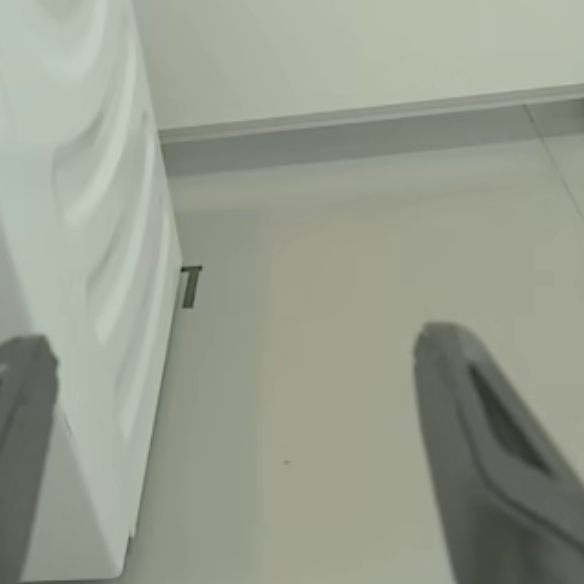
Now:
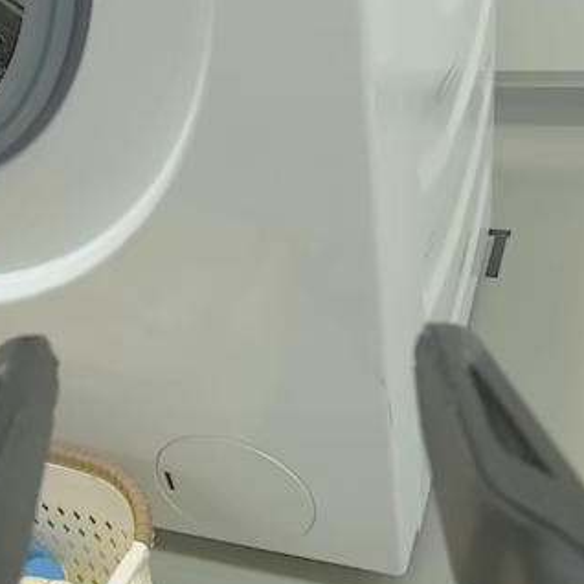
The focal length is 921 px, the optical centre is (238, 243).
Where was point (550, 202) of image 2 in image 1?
[234, 237]
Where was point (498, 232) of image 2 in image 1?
[190, 268]
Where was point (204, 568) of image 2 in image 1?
out of view
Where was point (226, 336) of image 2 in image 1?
out of view
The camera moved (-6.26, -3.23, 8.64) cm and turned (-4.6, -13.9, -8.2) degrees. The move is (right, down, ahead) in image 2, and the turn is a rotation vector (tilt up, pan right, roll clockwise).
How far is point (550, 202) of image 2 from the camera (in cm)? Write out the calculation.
Match in image 1: (234, 237)
Lens distortion: small
Corrected for the turn = (234, 237) rotated by (4.6, 13.9, 8.2) degrees = (468, 177)
Disparity in x = 468 - 550 = -82 px
Pixels from centre = 468 - 238 = 230 px
Depth = (focal length * move right - pixels from centre * move ahead) / disparity = (921 * (-6.26) - 230 * 8.64) / (-82) = (-5765.46 - 1987.2) / (-82) = -7752.66 / (-82) = 94.5 cm
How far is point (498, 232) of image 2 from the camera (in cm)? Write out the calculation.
Match in image 1: (190, 268)
Lens distortion: small
Corrected for the turn = (190, 268) rotated by (4.6, 13.9, 8.2) degrees = (417, 203)
Disparity in x = 417 - 498 = -81 px
Pixels from centre = 417 - 238 = 179 px
Depth = (focal length * move right - pixels from centre * move ahead) / disparity = (921 * (-6.26) - 179 * 8.64) / (-81) = (-5765.46 - 1546.56) / (-81) = -7312.02 / (-81) = 90.3 cm
